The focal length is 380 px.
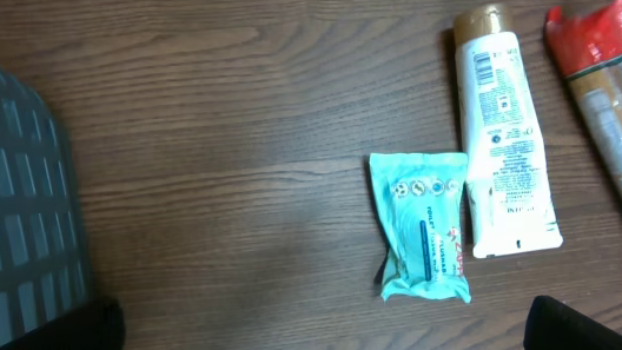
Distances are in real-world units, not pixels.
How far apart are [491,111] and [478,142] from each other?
0.089ft

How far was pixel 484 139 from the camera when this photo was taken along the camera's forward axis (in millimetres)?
321

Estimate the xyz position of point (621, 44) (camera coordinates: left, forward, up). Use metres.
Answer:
(-0.270, 0.325, 0.114)

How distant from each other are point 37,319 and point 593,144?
46.7cm

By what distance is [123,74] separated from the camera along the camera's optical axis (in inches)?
12.80

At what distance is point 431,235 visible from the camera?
0.32m

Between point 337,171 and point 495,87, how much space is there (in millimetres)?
149

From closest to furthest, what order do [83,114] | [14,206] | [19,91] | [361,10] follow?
[14,206], [19,91], [83,114], [361,10]

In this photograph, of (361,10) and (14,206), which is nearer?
(14,206)

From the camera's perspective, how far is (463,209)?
0.34 metres

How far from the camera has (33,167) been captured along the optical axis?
246 mm

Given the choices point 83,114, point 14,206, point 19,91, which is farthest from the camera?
point 83,114

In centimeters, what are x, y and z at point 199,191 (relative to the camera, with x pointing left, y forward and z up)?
(9.4, 32.7, -1.4)

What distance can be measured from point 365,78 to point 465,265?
194 millimetres

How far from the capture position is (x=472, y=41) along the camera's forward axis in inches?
12.72

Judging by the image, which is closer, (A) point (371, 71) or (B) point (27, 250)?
(B) point (27, 250)

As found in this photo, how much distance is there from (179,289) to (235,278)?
4.7 centimetres

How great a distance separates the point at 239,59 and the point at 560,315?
0.31m

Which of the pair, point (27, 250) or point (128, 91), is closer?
point (27, 250)

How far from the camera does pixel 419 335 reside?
1.118 feet

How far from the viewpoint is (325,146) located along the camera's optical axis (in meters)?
0.34

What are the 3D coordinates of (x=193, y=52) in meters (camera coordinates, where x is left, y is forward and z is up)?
(0.100, 0.331, 0.105)

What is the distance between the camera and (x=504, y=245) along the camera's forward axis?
0.32m
